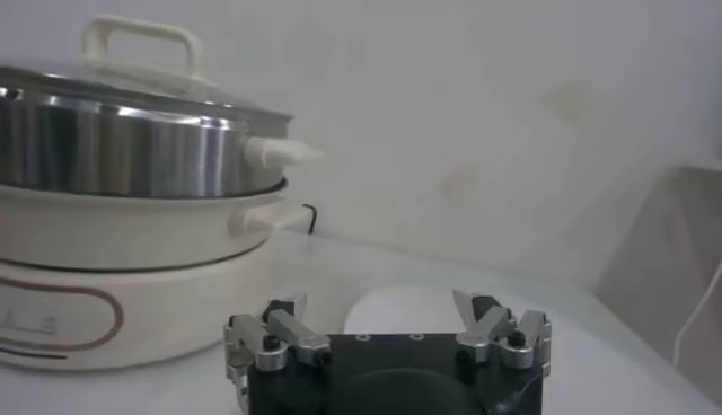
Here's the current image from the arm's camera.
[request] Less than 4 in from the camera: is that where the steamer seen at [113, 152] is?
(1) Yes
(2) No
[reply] 2
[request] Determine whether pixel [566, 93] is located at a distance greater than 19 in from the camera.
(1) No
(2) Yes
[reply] 2
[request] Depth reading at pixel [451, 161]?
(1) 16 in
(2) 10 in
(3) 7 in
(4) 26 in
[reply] 4
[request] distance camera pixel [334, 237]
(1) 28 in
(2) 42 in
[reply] 1
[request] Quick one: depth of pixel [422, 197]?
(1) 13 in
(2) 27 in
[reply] 2
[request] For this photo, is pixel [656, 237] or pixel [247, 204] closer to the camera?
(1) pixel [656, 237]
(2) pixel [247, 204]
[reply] 2
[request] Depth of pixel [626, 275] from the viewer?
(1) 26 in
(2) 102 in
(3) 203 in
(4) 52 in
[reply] 1
